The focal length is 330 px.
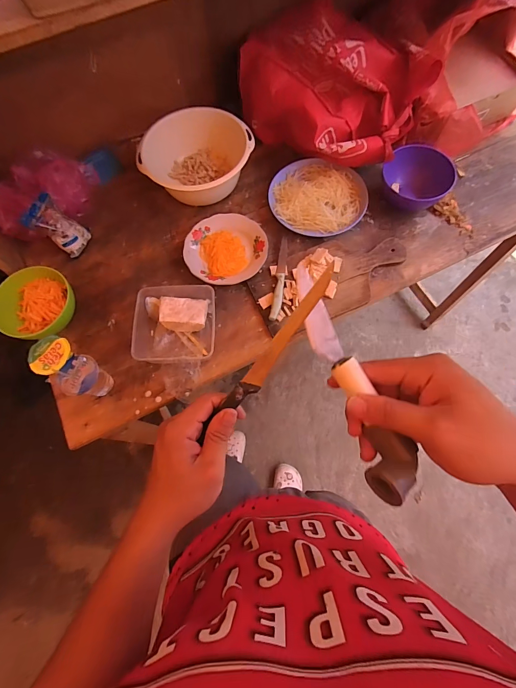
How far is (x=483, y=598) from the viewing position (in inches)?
44.99

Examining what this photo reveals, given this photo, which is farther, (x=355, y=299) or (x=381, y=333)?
(x=381, y=333)

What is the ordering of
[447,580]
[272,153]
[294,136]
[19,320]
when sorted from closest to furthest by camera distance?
[19,320]
[294,136]
[272,153]
[447,580]

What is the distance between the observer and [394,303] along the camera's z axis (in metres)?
1.512

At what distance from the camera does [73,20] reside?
0.420 m

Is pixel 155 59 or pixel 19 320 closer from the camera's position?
pixel 19 320

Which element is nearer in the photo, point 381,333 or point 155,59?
point 155,59

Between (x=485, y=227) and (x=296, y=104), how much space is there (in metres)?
0.490

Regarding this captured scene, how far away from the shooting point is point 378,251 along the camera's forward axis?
0.716 metres

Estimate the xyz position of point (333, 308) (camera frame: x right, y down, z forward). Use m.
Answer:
(0.154, -0.071, 0.677)

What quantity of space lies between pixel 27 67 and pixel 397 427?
90.9 cm

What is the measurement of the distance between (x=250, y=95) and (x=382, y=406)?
0.796 meters

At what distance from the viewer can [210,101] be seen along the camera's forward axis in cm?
86.8

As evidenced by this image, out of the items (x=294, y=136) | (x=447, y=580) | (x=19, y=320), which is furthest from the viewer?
(x=447, y=580)

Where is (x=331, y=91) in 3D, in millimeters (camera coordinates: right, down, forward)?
(163, -558, 733)

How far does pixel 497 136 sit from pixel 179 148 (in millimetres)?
786

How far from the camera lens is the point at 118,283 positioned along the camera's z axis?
0.728 m

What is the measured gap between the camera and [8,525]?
1.252 meters

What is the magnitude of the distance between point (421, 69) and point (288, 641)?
94.4 centimetres

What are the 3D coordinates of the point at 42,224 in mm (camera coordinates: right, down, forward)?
(-433, -239, 665)

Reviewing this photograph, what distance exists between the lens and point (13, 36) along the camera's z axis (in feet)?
1.310

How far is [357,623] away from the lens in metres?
0.231

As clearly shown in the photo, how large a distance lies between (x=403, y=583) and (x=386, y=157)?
0.726 meters
